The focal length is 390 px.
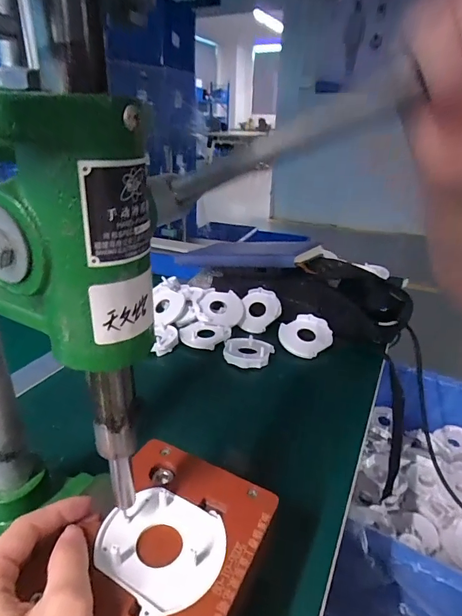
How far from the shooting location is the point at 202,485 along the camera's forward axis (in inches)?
9.92

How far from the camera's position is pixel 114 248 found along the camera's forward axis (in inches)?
5.38

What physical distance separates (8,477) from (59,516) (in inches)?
3.04

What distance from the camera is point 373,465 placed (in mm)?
687

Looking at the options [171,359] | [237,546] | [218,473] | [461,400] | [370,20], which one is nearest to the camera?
[370,20]

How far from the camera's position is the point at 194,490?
0.815 ft

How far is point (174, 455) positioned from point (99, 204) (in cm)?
19.7

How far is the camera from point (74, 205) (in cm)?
12.6

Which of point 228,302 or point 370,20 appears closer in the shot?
point 370,20

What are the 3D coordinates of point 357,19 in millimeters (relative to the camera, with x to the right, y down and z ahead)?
(39, -90, 123)

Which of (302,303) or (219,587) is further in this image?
(302,303)

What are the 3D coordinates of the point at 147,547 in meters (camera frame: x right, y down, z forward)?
(-0.046, 0.133, 0.217)

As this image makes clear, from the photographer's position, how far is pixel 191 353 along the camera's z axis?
0.52m

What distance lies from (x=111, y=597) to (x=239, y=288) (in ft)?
1.55

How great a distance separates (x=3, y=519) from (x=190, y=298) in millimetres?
381

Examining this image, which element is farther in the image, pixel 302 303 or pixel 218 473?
pixel 302 303

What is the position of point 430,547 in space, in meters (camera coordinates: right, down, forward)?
(0.301, 0.362, 0.600)

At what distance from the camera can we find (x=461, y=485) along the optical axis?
0.69 metres

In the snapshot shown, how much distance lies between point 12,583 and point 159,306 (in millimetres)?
435

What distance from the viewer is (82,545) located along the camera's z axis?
0.672 ft

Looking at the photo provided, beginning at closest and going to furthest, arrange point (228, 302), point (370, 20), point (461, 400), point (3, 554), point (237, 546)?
1. point (370, 20)
2. point (3, 554)
3. point (237, 546)
4. point (228, 302)
5. point (461, 400)

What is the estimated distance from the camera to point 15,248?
0.14m
